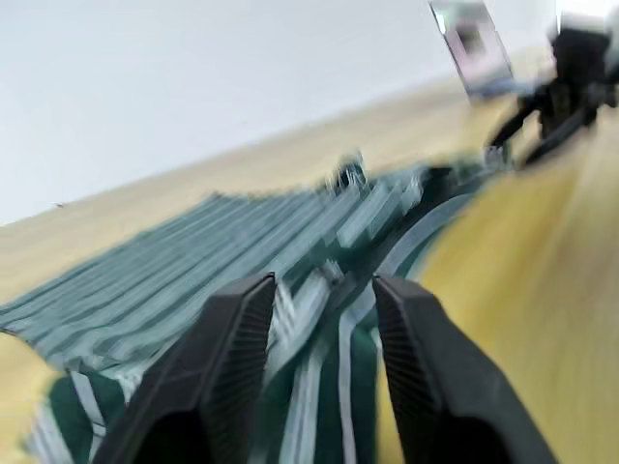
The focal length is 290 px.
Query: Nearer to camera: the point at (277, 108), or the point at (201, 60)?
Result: point at (201, 60)
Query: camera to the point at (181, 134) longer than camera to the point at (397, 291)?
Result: yes
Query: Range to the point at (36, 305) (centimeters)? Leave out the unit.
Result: 28.2
